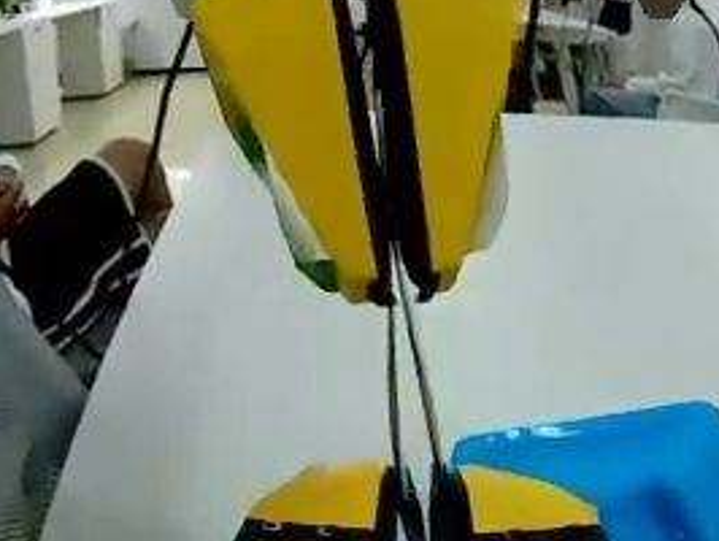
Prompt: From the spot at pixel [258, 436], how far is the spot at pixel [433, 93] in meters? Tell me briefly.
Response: Around 0.243 m.

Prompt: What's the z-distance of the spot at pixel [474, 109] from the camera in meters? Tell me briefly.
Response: The camera is 0.070 m from the spot at pixel [474, 109].

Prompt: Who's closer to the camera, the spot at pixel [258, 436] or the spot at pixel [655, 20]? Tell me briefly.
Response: It looks like the spot at pixel [258, 436] is nearer.

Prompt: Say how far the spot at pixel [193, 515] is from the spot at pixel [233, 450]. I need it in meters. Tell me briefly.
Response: My estimate is 0.044 m.

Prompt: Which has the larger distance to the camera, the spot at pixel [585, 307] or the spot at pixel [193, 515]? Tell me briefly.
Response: That's the spot at pixel [585, 307].

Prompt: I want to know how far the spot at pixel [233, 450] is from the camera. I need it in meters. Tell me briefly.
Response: 0.271 m from the camera.

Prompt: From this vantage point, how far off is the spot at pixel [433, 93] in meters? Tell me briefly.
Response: I'd say 0.071 m.

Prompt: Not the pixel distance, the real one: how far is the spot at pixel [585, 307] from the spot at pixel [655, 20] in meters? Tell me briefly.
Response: 2.121 m

